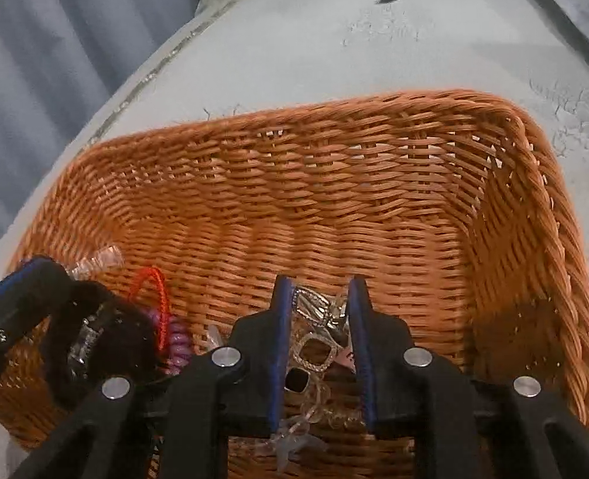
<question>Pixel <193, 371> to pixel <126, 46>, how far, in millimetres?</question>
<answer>The distance of pixel <193, 371> from pixel <126, 46> is about 791 mm.</answer>
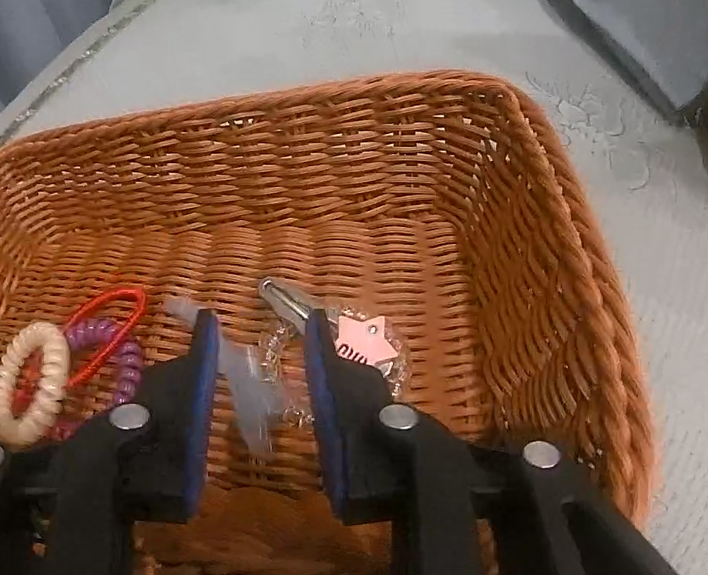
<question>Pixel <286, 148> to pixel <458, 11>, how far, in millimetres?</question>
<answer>The distance of pixel <286, 148> from pixel <458, 11> is about 339 mm.</answer>
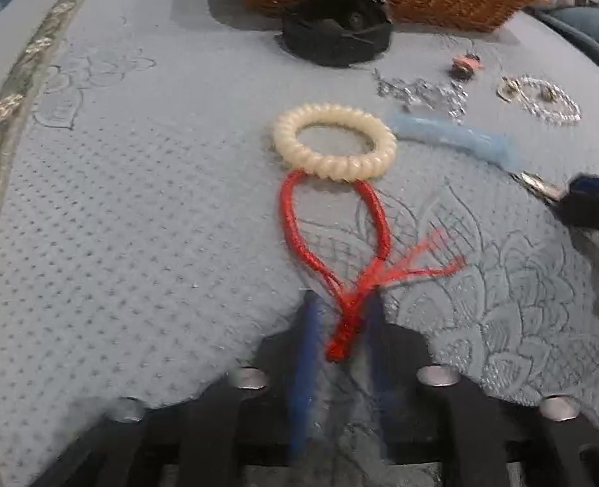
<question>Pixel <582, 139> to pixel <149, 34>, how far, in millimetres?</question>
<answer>The distance of pixel <582, 139> from pixel <149, 34> is about 314 mm.</answer>
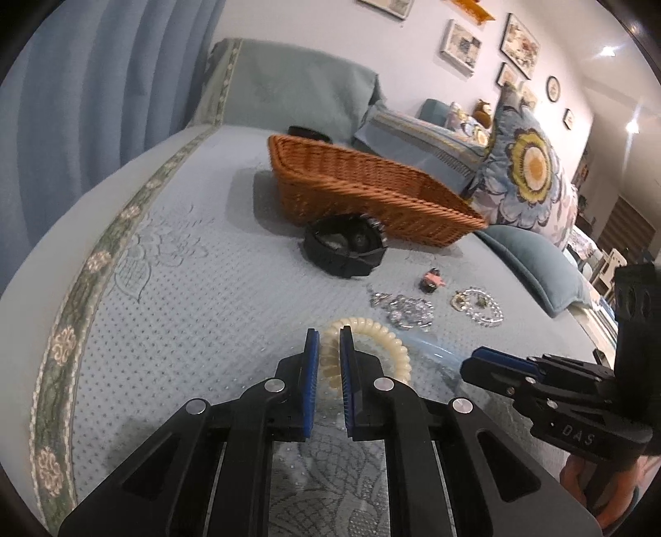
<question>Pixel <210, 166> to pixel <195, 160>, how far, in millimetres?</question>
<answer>The distance of pixel <210, 166> from pixel <195, 160> is about 56 mm.</answer>
